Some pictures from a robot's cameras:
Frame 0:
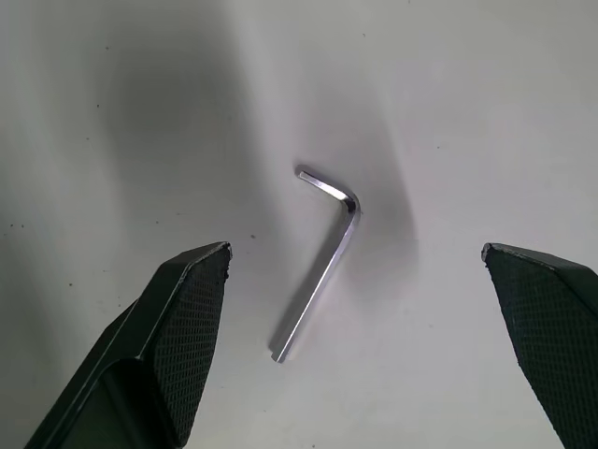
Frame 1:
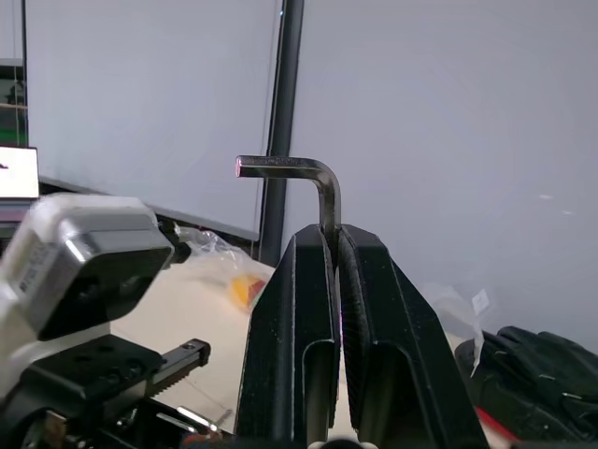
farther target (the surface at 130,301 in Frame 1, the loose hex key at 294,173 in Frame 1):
surface at 130,301 in Frame 1
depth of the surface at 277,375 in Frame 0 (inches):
5.4
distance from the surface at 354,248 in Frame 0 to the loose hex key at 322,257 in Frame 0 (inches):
0.5
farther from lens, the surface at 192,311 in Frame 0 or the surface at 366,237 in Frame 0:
surface at 366,237 in Frame 0
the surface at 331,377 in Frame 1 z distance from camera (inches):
2.5
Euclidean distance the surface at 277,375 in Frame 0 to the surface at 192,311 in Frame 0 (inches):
3.0
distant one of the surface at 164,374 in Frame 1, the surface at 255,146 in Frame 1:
surface at 255,146 in Frame 1
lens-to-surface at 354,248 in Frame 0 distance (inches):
5.5
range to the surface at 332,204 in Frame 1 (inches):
3.6
